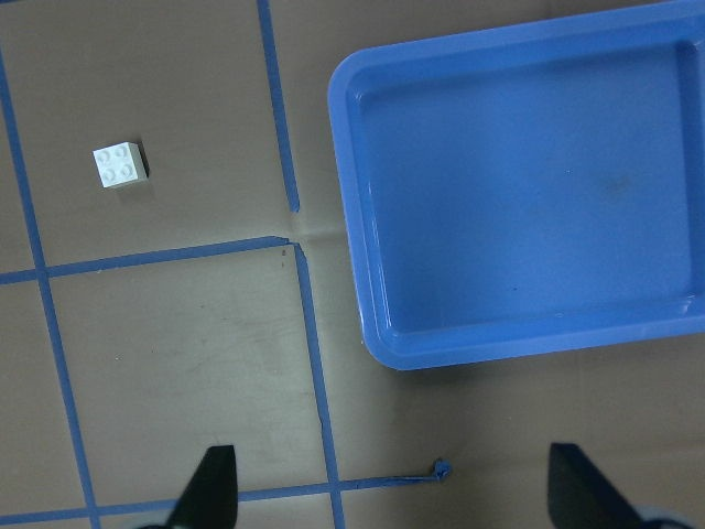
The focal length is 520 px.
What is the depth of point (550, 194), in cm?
43.6
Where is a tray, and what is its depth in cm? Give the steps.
Pixel: (520, 162)
Edges: (512, 26), (557, 349)
Apparent size = √((557 - 512)² + (349 - 26)²) = 326 px
Real size ≈ 26.1 cm
Distance from the camera = focal length × real size / apparent size = 520 × 26.1 / 326 = 41.6 cm
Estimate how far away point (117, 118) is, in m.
0.443
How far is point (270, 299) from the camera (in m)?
0.466
